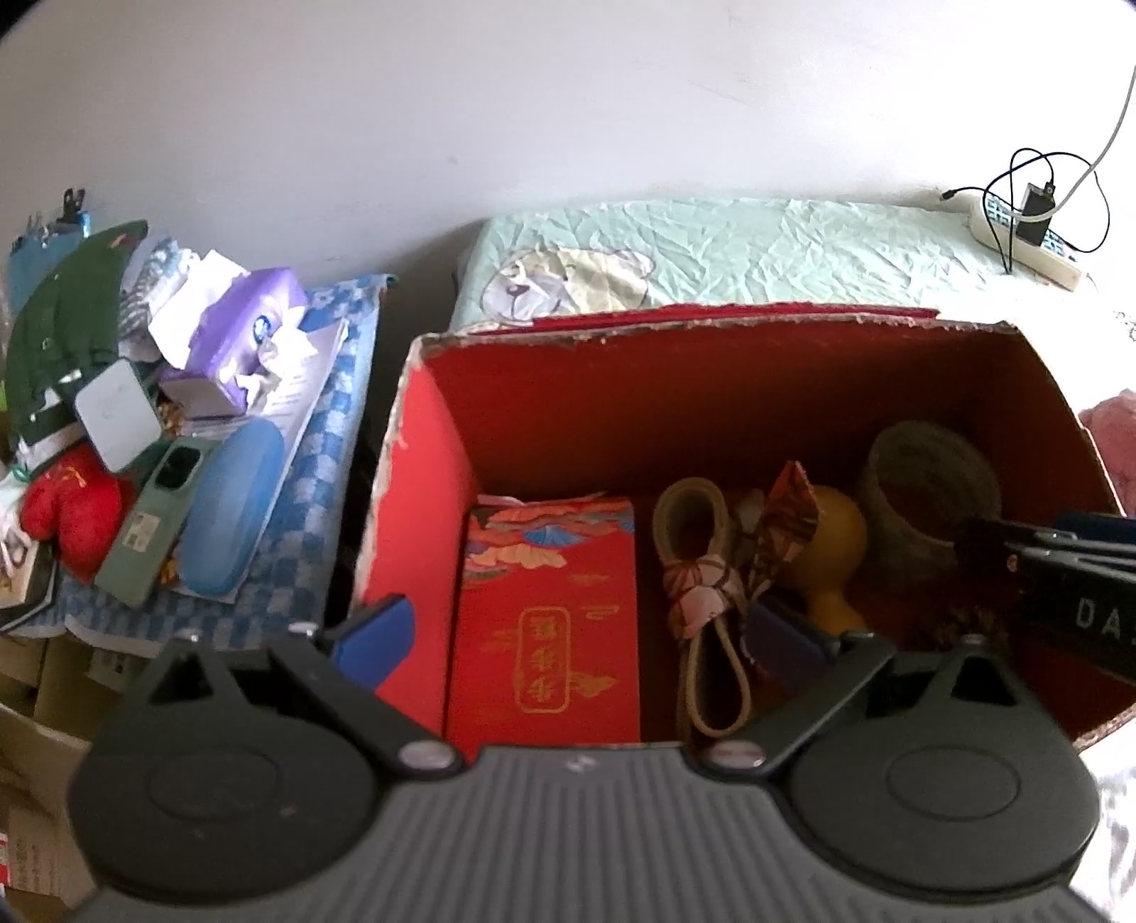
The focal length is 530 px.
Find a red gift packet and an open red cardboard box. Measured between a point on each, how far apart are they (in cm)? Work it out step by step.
Red gift packet: at (551, 611), depth ≈ 23.0 cm
Open red cardboard box: at (640, 398), depth ≈ 24.4 cm
Difference across the image ≈ 10.5 cm
Depth difference = 24.4 − 23.0 = 1.4 cm
Straight-line distance = √(difference across the image² + depth difference²) = √(10.5² + 1.4²) = 10.6 cm
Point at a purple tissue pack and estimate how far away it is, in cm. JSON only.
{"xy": [242, 334], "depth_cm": 40.4}
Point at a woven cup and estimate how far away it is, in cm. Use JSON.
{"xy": [931, 490], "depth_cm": 27.1}
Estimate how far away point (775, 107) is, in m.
0.446
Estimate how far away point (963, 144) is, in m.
0.436
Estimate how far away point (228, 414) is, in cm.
41.4
